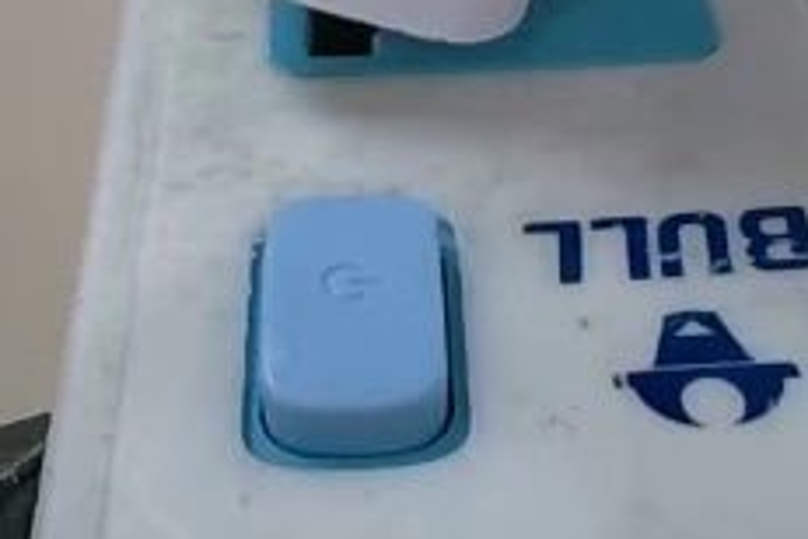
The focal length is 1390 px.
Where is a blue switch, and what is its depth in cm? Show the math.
Pixel: (355, 306)
Edge pixels: (253, 325), (449, 325)
Span in pixels = 449 - 253 = 196 px
Real span ≈ 1.1 cm
Distance = focal length * real span / span in pixels = 1390 * 1.1 / 196 = 7.8 cm
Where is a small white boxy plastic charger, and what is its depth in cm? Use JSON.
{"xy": [540, 463], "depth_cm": 7.6}
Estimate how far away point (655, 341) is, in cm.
8.1
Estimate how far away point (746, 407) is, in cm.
7.8
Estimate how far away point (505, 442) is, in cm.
7.7
